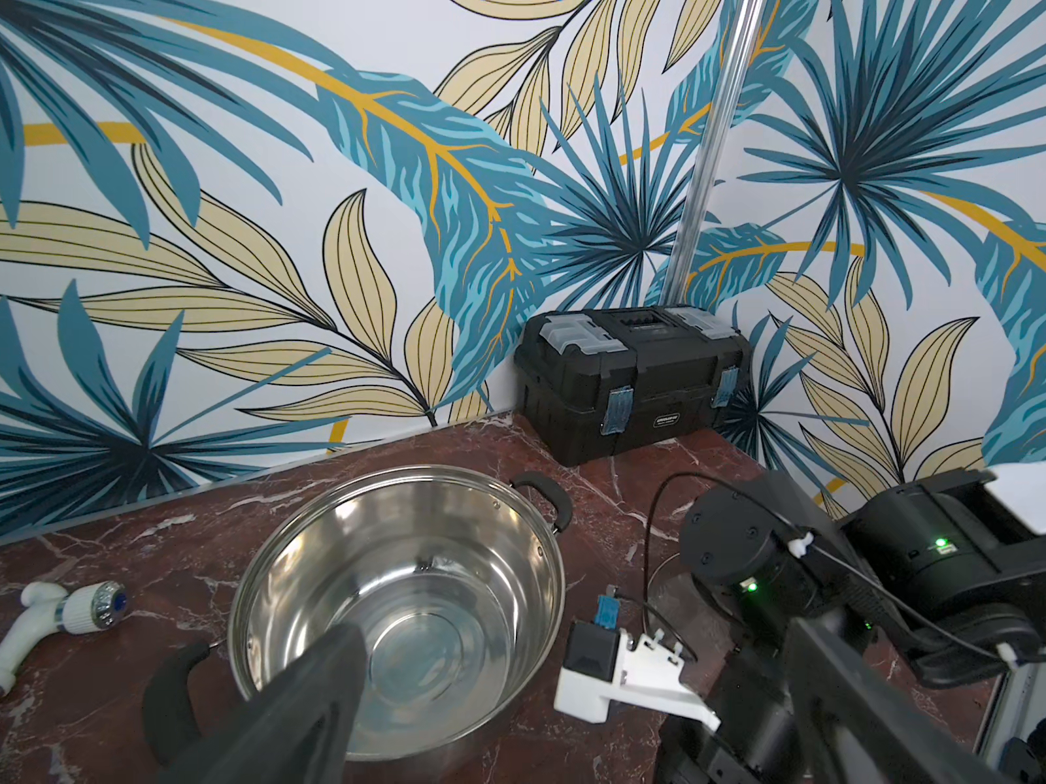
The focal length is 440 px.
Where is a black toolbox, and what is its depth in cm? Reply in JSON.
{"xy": [633, 377], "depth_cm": 67.0}
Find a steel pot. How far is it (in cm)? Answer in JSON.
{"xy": [420, 553], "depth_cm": 49.8}
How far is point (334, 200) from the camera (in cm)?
53.3
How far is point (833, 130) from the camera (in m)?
0.688
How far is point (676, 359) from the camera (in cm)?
71.0
